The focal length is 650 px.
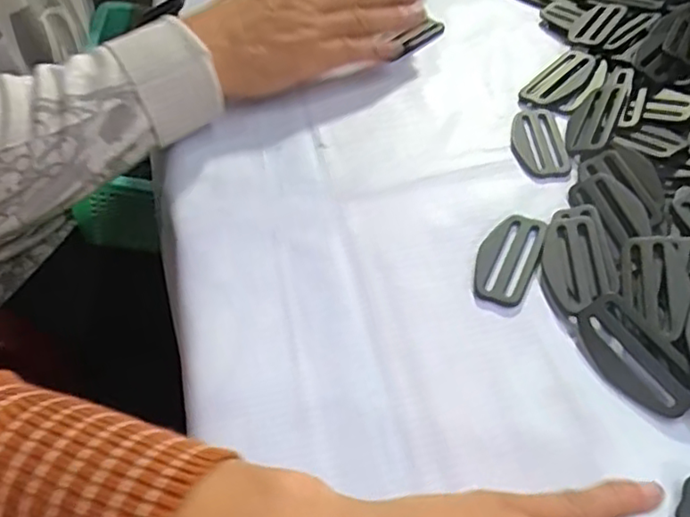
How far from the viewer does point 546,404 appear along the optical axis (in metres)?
0.280

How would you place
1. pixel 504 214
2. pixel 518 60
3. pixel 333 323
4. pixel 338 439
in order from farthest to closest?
pixel 518 60, pixel 504 214, pixel 333 323, pixel 338 439

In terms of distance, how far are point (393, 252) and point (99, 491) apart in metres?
0.190

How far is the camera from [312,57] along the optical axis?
0.436m

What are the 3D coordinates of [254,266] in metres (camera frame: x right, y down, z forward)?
(-0.048, 0.004, 0.342)

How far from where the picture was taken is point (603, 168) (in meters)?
0.364

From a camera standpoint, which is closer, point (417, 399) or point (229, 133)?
point (417, 399)

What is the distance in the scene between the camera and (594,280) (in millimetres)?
315

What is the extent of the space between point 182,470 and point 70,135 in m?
0.227

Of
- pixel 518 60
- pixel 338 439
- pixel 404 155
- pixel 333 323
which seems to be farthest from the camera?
pixel 518 60

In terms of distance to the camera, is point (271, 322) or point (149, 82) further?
point (149, 82)

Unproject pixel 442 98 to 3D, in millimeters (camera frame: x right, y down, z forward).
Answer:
(66, -108, 438)

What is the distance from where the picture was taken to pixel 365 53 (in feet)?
1.494

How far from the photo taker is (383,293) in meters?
0.323

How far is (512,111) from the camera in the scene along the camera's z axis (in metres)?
0.422

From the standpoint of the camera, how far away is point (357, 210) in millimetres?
364

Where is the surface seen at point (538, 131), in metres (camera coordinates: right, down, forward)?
(0.121, -0.079, 0.407)

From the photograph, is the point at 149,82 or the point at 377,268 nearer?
the point at 377,268

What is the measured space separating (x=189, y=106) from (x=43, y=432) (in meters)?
0.242

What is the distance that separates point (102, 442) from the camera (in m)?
0.217

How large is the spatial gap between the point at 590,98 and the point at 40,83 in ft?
1.081

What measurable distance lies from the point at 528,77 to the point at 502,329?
0.211 meters

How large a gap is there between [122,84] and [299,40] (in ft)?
0.392
